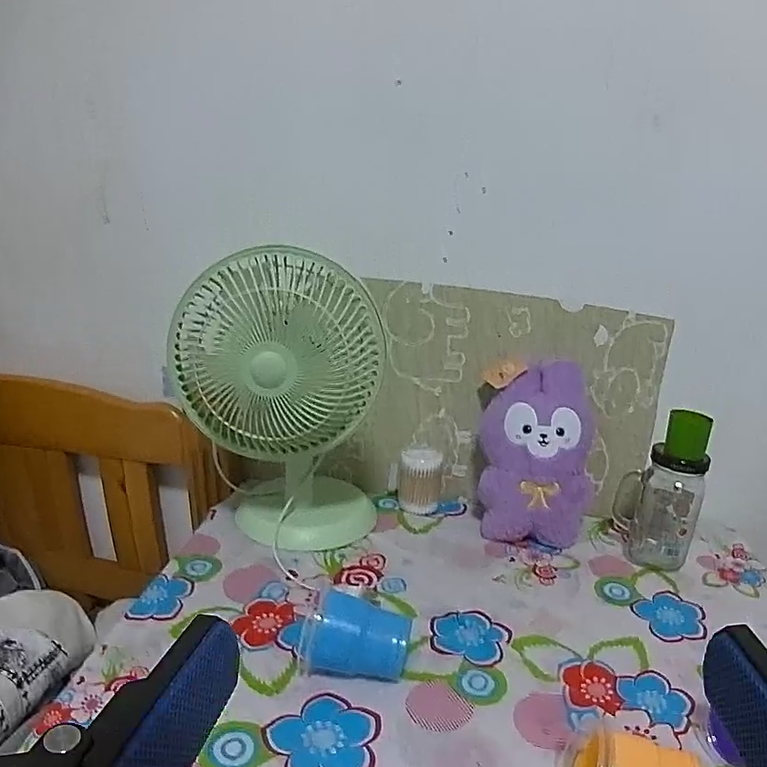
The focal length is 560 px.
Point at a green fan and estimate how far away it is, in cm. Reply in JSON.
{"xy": [277, 339], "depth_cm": 48.2}
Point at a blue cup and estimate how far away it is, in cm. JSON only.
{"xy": [348, 635], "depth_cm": 40.3}
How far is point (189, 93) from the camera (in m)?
0.566
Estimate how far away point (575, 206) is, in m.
0.638
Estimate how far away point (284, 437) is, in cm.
53.1
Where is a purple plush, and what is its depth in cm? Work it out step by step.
Position in the image: (535, 434)
Edges: (535, 537), (537, 364)
Size in the image = √((537 − 535)² + (537 − 364)²) = 173 px
Physical size ≈ 21.2 cm
Distance = focal length × physical size / size in the image = 560 × 21.2 / 173 = 68.6 cm
